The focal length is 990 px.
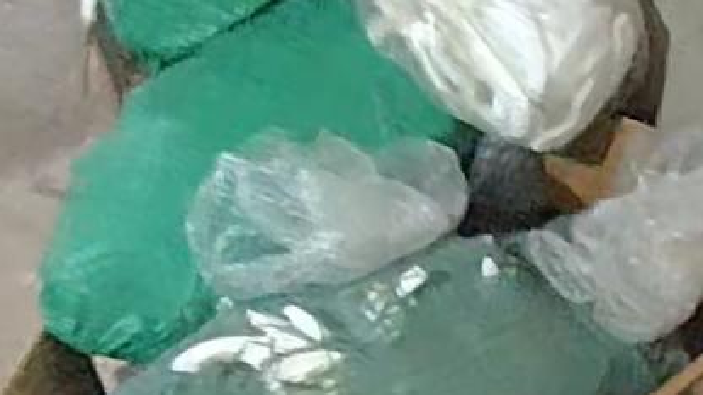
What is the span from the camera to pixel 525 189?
57.75 inches

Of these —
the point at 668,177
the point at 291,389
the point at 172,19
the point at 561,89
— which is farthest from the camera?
the point at 172,19

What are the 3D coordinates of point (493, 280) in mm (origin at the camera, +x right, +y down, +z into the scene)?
(160, 94, 1116)

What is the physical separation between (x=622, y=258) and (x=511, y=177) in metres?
0.377

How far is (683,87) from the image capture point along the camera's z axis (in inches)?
53.51

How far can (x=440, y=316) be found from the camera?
1.089 m

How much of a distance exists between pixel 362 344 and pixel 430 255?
0.146 meters

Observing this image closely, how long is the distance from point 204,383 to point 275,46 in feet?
1.928

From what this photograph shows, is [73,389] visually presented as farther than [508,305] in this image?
Yes

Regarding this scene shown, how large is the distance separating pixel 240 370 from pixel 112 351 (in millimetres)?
319

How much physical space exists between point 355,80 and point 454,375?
55.5cm

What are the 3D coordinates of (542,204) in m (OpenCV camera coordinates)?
(0.287, 0.010, 1.474)

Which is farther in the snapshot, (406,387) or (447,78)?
(447,78)

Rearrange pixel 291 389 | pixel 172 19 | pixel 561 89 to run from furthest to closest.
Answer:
pixel 172 19, pixel 561 89, pixel 291 389

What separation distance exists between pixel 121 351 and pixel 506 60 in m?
0.612

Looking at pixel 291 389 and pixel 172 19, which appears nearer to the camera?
pixel 291 389

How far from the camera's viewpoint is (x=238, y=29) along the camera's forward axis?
4.822 ft

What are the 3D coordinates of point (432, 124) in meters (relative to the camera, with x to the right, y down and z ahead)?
(0.114, -0.102, 1.395)

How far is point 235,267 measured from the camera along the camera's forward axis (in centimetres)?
113.7

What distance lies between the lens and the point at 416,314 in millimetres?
1088

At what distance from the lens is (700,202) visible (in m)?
1.092

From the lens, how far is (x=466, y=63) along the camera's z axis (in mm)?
1330

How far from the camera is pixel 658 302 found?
1.091 metres
